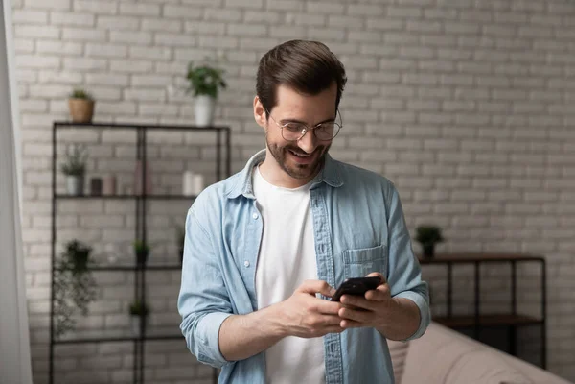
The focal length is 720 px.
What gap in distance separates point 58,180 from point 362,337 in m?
3.12

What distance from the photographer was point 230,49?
4551 mm

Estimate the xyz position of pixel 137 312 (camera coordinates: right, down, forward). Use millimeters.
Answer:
(-883, 708, 4238)

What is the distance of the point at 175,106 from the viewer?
4.49 metres

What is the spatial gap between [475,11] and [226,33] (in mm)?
1715

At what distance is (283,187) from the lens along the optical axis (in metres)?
1.74

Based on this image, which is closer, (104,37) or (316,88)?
(316,88)

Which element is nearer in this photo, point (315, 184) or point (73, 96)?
point (315, 184)

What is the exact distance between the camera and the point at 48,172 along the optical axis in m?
4.32

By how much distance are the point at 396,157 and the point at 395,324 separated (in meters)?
3.35

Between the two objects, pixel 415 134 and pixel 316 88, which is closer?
pixel 316 88

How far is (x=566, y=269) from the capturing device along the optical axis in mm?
5109

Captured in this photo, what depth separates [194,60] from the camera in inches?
177

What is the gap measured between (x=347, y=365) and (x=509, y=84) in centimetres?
379

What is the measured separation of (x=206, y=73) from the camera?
429 centimetres

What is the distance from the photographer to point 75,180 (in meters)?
4.16

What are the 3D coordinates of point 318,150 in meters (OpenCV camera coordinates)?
(0.07, -0.09, 1.64)

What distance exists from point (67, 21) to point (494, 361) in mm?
3104

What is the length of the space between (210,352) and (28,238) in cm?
304

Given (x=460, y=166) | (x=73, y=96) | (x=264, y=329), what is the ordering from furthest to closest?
(x=460, y=166)
(x=73, y=96)
(x=264, y=329)

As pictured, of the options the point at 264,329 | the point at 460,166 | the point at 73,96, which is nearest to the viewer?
the point at 264,329

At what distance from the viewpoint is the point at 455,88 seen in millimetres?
4891

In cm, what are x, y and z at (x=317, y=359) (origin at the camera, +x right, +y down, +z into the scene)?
(7, 38, 164)
